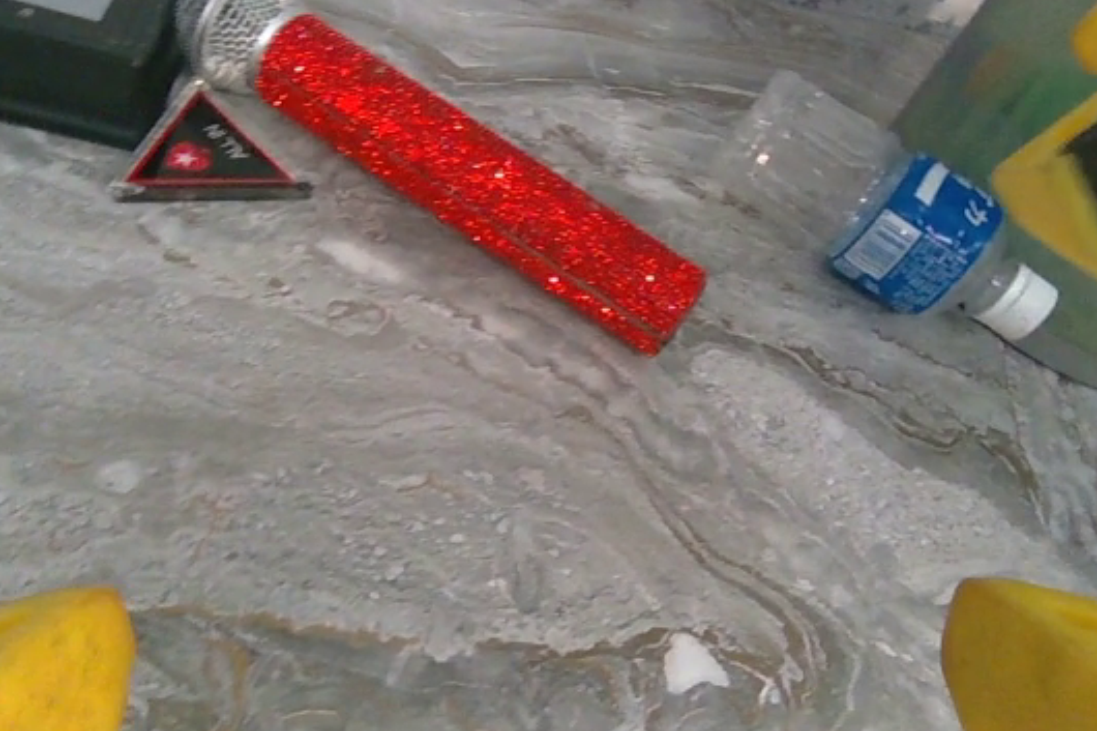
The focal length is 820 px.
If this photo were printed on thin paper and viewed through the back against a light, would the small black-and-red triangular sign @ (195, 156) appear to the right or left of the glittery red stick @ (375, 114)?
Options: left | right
right
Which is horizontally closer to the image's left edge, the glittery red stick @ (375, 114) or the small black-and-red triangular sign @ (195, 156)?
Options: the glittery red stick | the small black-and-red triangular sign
the small black-and-red triangular sign
